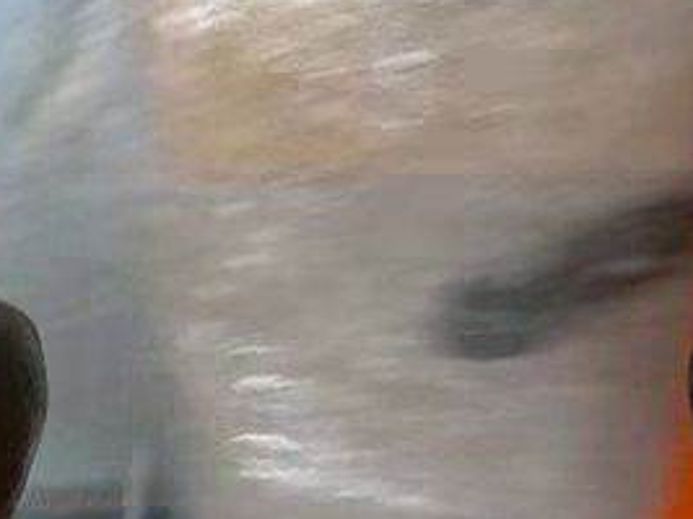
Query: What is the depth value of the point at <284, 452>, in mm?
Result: About 209 millimeters
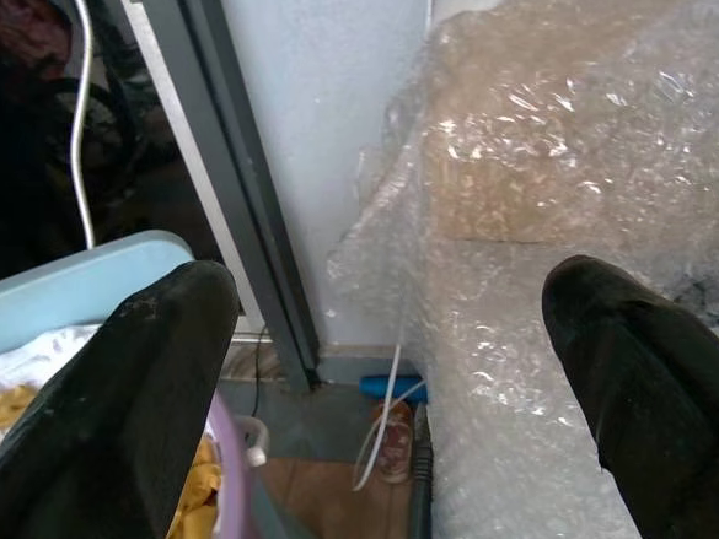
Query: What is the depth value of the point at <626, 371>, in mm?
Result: About 73 millimeters
